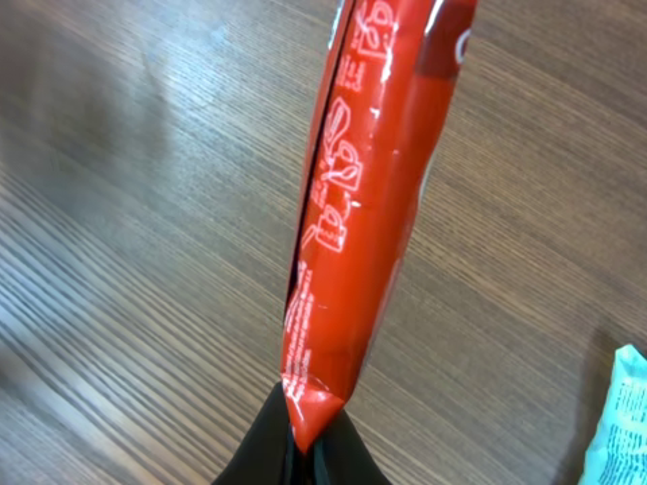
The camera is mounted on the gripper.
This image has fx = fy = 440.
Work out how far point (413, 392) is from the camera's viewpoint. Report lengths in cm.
Roughly 30 cm.
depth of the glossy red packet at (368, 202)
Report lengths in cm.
Roughly 6 cm.
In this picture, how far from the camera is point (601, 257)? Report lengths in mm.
Roughly 296 mm.
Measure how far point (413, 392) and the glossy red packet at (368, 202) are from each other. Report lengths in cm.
Roughly 27 cm.
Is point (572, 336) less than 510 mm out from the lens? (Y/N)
Y.
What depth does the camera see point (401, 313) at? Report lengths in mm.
Roughly 307 mm.
